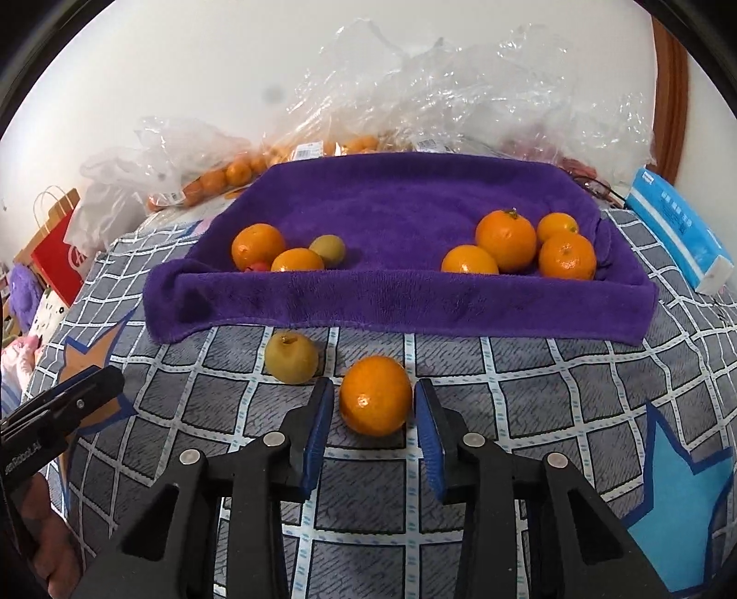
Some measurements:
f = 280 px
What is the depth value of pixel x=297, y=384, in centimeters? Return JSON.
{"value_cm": 13.9}
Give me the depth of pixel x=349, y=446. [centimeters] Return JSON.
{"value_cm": 11.6}
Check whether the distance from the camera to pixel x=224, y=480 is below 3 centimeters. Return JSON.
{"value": false}
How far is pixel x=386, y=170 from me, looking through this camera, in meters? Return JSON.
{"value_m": 0.275}
